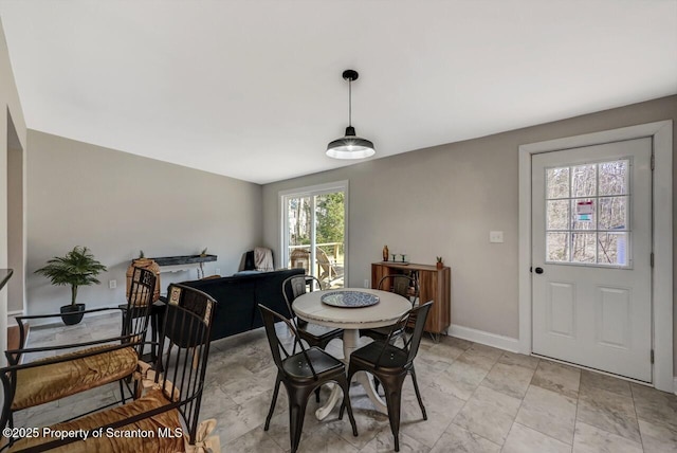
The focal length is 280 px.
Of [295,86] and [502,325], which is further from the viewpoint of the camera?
[502,325]

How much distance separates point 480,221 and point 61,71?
14.0 feet

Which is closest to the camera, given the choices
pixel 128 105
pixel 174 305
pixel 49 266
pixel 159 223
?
pixel 174 305

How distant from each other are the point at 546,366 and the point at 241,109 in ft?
12.7

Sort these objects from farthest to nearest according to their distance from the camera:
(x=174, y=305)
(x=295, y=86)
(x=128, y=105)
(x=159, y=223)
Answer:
(x=159, y=223)
(x=128, y=105)
(x=295, y=86)
(x=174, y=305)

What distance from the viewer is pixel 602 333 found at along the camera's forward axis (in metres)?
2.47

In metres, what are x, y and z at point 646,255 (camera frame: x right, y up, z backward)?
(2.53, -0.24, -2.28)

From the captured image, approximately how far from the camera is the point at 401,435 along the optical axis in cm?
176

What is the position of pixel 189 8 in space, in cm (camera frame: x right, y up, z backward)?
(-86, 126, -161)

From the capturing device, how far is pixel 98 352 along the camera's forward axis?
1.21 meters

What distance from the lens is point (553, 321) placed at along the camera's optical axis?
2.71 meters

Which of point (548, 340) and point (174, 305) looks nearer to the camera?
point (174, 305)

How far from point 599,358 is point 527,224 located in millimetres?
1310

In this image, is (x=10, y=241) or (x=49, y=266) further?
(x=49, y=266)

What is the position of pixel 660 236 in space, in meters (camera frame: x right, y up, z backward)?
(2.55, -0.08, -2.20)

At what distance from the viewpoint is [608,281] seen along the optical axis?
2.44 metres

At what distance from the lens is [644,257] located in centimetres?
229

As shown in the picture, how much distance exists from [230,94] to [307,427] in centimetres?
274

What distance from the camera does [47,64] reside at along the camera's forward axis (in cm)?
232

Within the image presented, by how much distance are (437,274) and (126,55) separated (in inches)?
136

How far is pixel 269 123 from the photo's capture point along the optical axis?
3.10 metres

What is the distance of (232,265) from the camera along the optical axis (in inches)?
232

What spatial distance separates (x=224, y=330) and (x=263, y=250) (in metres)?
3.23
